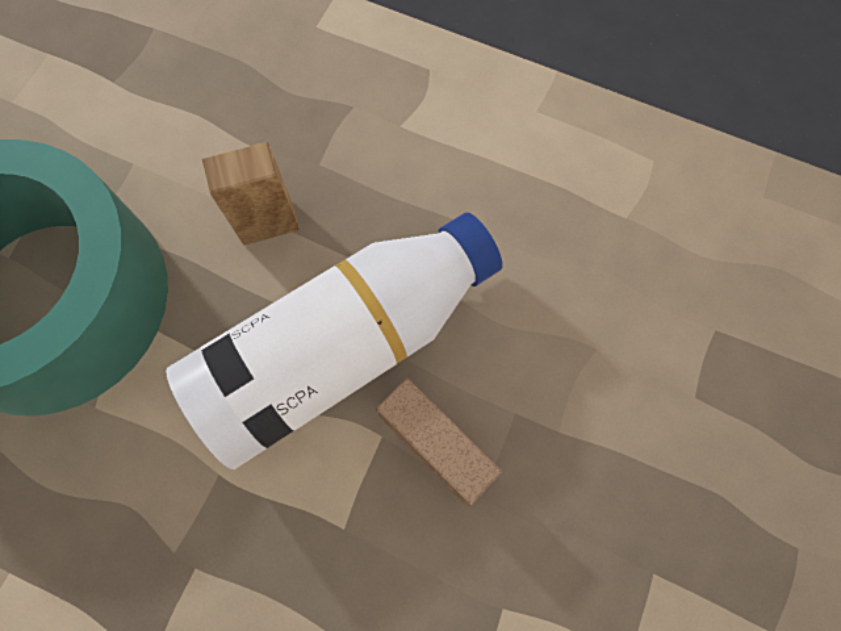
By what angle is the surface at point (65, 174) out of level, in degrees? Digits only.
0

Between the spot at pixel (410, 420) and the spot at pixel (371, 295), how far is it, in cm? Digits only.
5

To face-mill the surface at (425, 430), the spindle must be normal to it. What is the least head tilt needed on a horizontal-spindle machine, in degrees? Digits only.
90

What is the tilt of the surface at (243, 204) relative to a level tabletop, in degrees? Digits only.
90

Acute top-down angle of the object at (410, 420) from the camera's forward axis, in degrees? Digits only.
45

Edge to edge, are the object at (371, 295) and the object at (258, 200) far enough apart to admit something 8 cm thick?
no

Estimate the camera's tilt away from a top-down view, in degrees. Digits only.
18

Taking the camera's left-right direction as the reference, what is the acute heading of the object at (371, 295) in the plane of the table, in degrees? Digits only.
34

